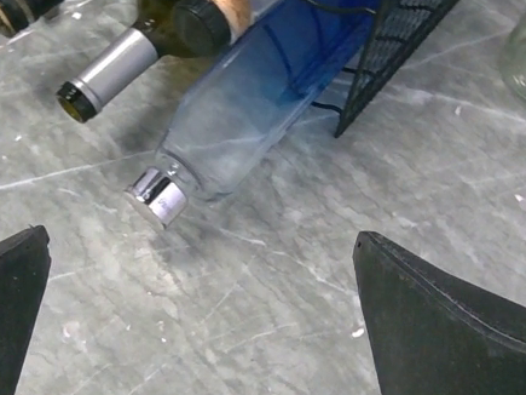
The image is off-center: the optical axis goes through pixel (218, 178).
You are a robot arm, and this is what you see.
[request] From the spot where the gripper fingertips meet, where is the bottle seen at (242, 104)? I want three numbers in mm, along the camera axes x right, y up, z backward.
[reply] (20, 62, -163)
